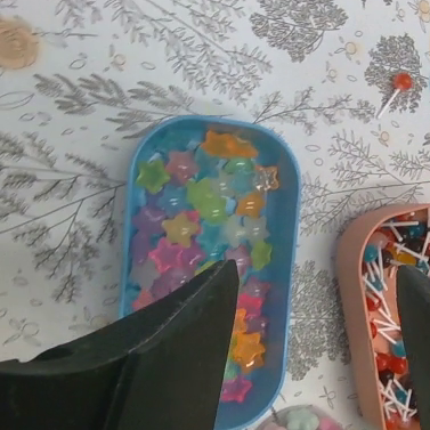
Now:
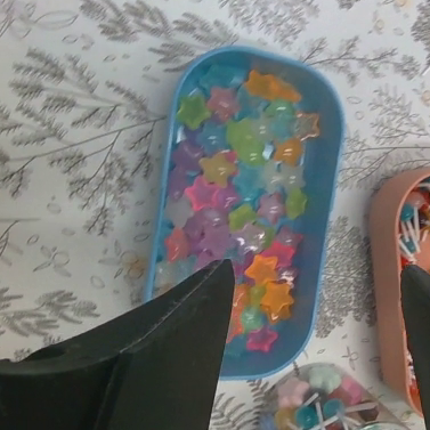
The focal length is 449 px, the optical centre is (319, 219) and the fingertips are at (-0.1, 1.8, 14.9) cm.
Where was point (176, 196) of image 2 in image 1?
[140, 260]
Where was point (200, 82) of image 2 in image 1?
[158, 147]
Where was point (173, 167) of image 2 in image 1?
[136, 232]
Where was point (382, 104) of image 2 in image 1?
[341, 149]
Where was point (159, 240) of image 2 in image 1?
[125, 304]
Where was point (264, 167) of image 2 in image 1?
[226, 222]
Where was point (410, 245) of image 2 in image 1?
[377, 284]
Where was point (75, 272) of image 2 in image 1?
[45, 340]
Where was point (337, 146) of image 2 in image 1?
[295, 196]
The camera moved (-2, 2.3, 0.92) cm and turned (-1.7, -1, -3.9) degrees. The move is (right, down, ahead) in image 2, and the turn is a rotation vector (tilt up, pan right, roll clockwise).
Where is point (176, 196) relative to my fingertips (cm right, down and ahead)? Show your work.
In image 1: (140, 260)
Lens distortion: small
Without the rotation = (140, 260) rotated by (1.7, 1, 3.9) degrees = (147, 234)
Disparity in y = 234 - 196 = 38 px
Pixels from centre = 234 - 219 = 15 px
Depth = (focal length · move down - pixels from centre · move ahead) / disparity = (449 · 2.3 - 15 · 0.92) / 38 = (1032.7 - 13.8) / 38 = 1018.9 / 38 = 26.8 cm
Right of the camera = (x - centre x) · depth / focal length = (176 - 319) · 26.8 / 449 = -8.5 cm
Down from the camera = (y - centre y) · depth / focal length = (196 - 219) · 26.8 / 449 = -1.4 cm
Offset = (right, down, depth) - fingertips = (-8.5, -1.4, 26.8) - (-0.1, 1.8, 14.9) = (-8.4, -3.2, 11.9) cm
Between the fingers? no
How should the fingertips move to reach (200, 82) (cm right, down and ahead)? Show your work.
In image 1: (158, 147)
Lens distortion: small
Without the rotation = (158, 147) rotated by (1.7, 1, 3.9) degrees = (172, 123)
Disparity in y = 123 - 82 = 41 px
Pixels from centre = 123 - 219 = -96 px
Depth = (focal length · move down - pixels from centre · move ahead) / disparity = (449 · 2.3 - (-96) · 0.92) / 41 = (1032.7 - (-88.32)) / 41 = 1121.02 / 41 = 27.3 cm
Right of the camera = (x - centre x) · depth / focal length = (200 - 319) · 27.3 / 449 = -7.2 cm
Down from the camera = (y - centre y) · depth / focal length = (82 - 219) · 27.3 / 449 = -8.3 cm
Offset = (right, down, depth) - fingertips = (-7.2, -8.3, 27.3) - (-0.1, 1.8, 14.9) = (-7.1, -10.1, 12.4) cm
Between the fingers? no
